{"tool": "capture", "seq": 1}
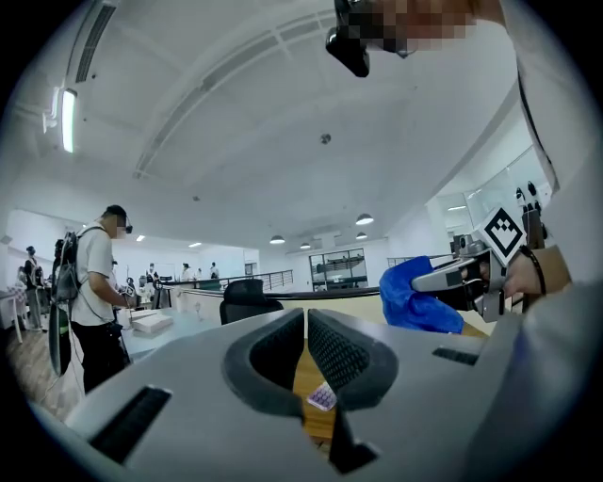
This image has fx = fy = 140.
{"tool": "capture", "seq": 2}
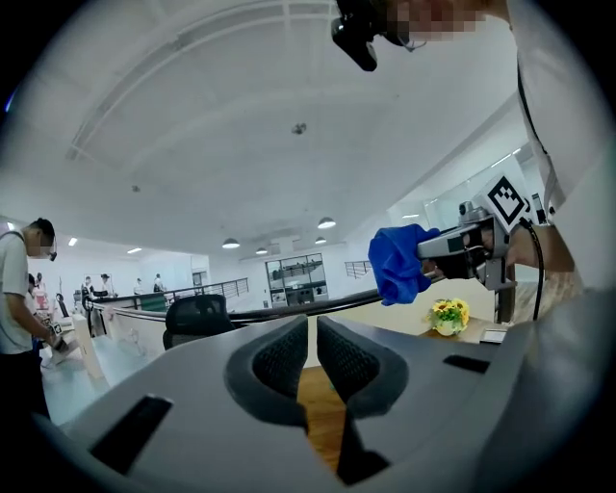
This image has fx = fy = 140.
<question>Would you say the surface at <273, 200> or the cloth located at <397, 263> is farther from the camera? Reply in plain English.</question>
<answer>The more distant is the surface at <273, 200>.</answer>
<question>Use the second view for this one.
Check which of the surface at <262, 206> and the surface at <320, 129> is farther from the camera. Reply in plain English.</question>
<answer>Looks like the surface at <262, 206>.</answer>
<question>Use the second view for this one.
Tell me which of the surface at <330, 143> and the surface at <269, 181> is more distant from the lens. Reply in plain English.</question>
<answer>That would be the surface at <269, 181>.</answer>
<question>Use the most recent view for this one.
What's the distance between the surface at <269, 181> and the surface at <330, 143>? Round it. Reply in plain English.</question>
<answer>About 1.6 m.</answer>
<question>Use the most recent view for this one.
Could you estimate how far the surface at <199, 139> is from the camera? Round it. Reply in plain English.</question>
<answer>About 1.8 m from the camera.</answer>
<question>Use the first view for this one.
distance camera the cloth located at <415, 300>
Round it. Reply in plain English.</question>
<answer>Approximately 0.2 m.</answer>
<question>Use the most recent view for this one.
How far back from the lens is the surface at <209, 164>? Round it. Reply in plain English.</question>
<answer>2.3 m.</answer>
